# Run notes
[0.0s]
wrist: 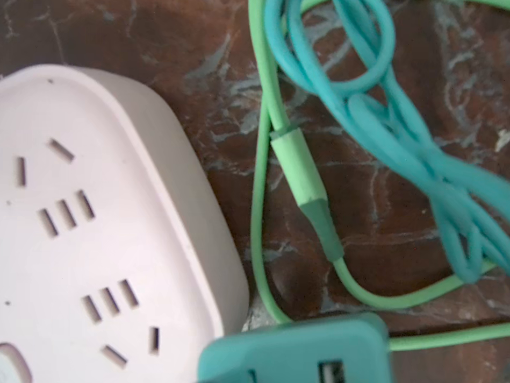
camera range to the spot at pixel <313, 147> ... 11.6 cm.
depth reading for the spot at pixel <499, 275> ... 10.6 cm.
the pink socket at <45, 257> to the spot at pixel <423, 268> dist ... 11.3 cm.
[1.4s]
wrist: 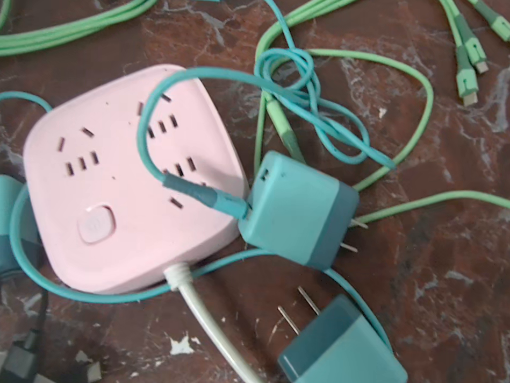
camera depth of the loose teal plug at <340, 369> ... 15.3 cm.
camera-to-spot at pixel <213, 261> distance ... 20.1 cm.
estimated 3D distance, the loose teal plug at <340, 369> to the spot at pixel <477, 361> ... 7.6 cm.
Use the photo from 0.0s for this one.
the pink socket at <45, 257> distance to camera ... 11.1 cm.
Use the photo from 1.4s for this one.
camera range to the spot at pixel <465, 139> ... 20.0 cm.
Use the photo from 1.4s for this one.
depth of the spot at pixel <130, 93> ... 20.7 cm.
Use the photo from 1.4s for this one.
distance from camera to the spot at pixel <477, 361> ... 16.7 cm.
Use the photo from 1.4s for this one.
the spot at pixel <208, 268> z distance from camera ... 20.0 cm.
